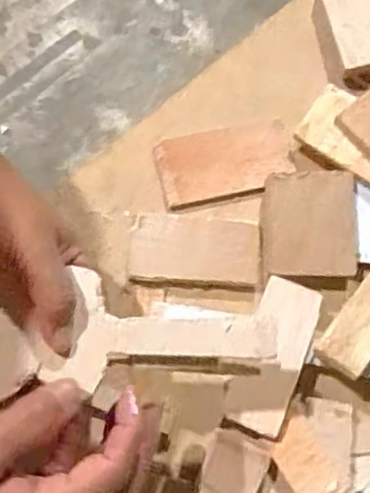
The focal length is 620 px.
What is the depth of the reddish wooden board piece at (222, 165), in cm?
46.6
